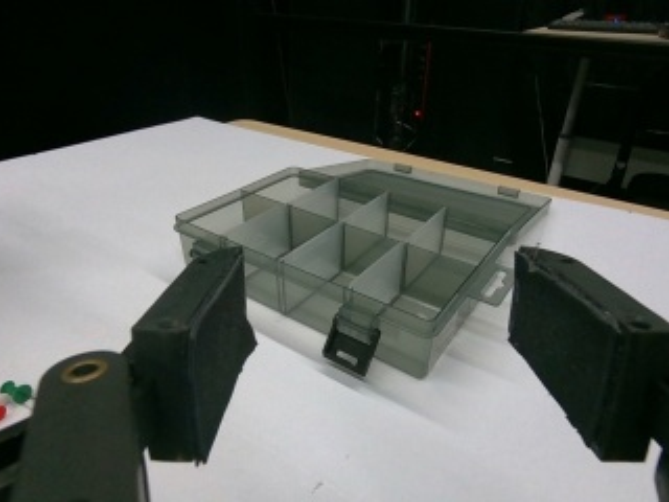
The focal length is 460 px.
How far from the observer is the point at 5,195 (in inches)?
17.37

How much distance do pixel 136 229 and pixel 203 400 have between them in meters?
0.349

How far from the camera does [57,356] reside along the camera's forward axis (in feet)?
0.831

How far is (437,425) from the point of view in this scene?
0.709ft

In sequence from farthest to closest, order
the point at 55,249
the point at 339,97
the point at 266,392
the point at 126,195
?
the point at 339,97
the point at 126,195
the point at 55,249
the point at 266,392

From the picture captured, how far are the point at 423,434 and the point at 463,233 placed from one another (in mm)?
163

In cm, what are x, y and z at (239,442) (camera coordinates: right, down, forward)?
(-4.3, 8.7, 20.7)

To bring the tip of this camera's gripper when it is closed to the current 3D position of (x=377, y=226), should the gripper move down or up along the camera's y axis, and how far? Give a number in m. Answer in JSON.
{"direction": "up", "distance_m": 0.025}

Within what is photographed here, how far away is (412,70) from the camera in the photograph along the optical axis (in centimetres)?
193.2

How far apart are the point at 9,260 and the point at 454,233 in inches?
13.05

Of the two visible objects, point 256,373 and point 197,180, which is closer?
point 256,373

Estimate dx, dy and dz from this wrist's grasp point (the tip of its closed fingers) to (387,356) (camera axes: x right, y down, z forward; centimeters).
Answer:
(1.8, 5.1, 13.4)

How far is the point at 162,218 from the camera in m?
0.402

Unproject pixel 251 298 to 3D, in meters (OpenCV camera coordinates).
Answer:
(-0.054, 0.031, 0.300)

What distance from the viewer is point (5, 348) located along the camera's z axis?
0.259m

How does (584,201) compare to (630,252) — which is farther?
(584,201)

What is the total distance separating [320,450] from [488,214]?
0.279m

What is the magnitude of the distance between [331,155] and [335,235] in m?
0.277

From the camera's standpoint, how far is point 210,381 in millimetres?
75

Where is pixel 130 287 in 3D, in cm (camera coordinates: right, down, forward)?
(-13.9, 2.5, 31.2)

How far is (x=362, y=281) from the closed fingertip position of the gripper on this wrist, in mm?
138

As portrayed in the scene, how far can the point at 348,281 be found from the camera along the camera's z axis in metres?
0.318

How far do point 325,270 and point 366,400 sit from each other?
104 mm

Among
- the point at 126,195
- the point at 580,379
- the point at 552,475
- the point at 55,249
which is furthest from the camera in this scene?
the point at 126,195

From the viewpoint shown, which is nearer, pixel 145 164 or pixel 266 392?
pixel 266 392

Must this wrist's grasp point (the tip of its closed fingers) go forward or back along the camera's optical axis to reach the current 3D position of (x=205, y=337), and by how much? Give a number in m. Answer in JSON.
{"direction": "back", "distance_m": 0.040}

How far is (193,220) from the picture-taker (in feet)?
1.058
